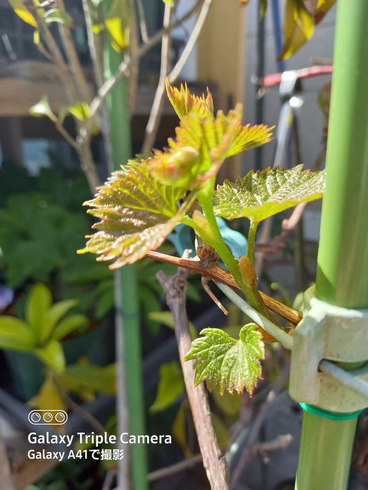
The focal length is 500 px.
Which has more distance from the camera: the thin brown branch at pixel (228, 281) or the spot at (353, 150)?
thin brown branch at pixel (228, 281)
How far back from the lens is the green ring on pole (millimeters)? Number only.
138
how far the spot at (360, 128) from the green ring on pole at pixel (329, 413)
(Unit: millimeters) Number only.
77
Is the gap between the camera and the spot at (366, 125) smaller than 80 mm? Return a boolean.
False
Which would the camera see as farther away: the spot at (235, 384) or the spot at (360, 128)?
spot at (235, 384)
